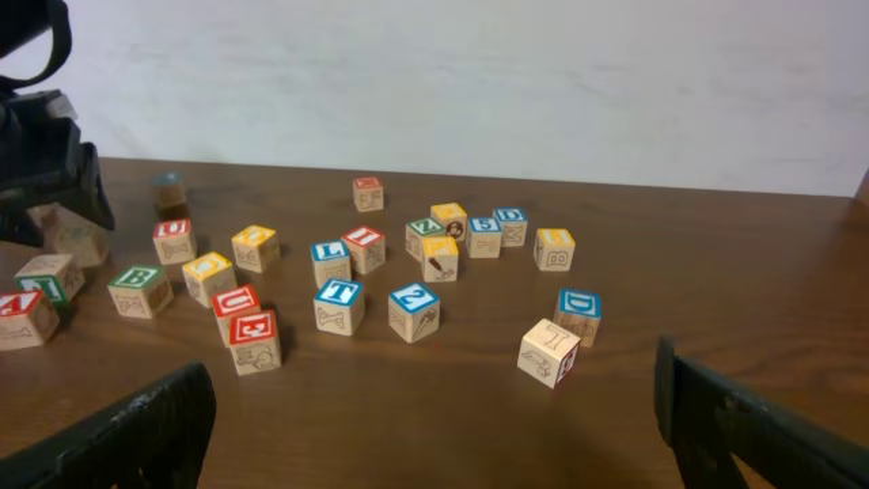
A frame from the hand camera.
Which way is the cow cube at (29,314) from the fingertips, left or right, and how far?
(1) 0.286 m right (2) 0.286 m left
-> 2
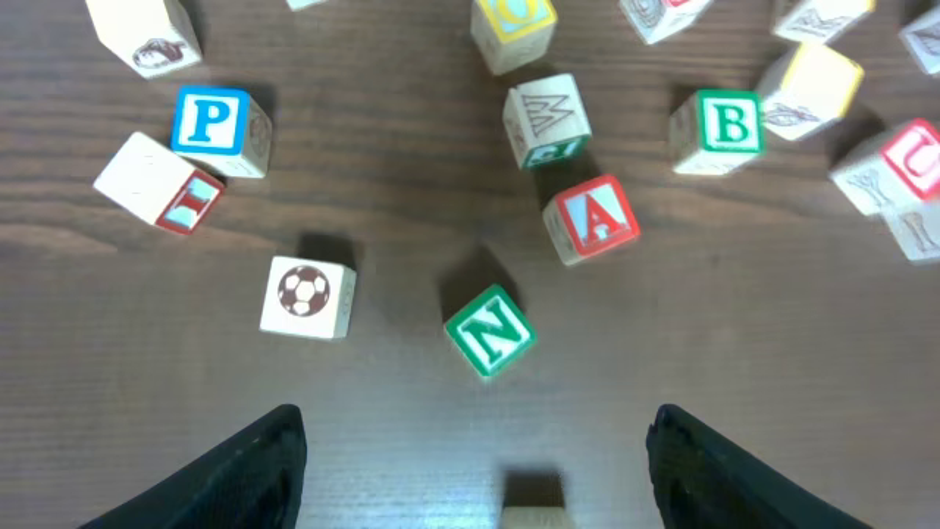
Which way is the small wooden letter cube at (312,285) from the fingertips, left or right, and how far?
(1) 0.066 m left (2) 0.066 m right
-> 1
